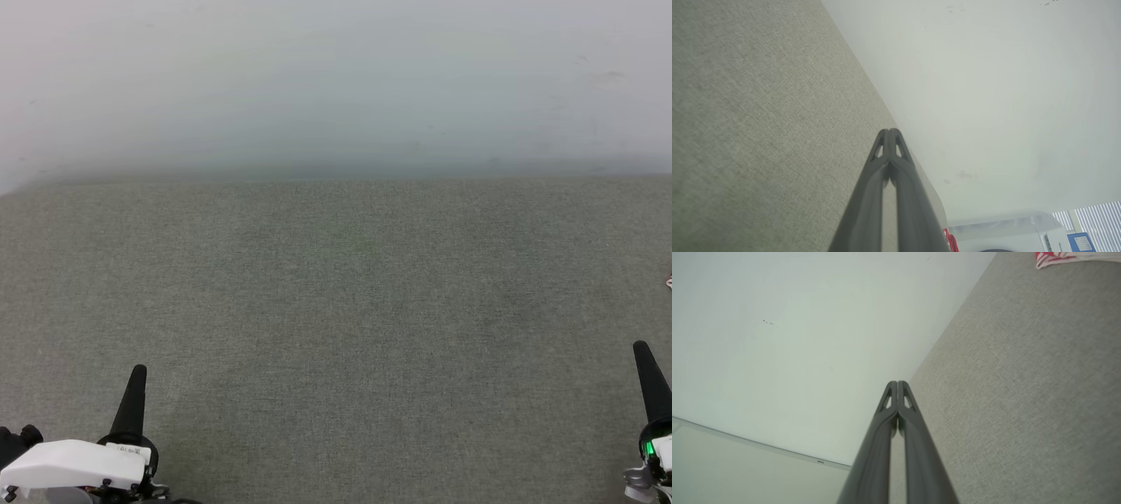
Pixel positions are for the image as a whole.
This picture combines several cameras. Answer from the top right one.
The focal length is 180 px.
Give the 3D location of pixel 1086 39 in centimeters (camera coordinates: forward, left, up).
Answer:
(49.5, -58.2, 26.3)

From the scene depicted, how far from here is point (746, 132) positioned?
5.61 inches

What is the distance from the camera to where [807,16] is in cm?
26.1

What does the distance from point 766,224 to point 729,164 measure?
0.056m

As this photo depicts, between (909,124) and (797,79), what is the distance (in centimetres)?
55.7

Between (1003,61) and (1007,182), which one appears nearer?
(1003,61)

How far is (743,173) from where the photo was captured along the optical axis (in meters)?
0.134

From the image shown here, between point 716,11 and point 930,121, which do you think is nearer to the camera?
point 716,11

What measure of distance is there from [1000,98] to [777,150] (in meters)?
0.687

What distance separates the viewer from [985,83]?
60.6 centimetres

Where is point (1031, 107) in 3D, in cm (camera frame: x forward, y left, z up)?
(64.2, -50.2, 7.0)

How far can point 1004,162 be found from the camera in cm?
81.5

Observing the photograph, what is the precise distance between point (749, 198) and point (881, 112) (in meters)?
0.284

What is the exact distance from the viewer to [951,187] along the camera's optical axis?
963mm

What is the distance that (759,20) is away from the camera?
181 millimetres

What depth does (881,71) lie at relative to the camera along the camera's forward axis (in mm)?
611

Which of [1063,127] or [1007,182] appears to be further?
[1007,182]
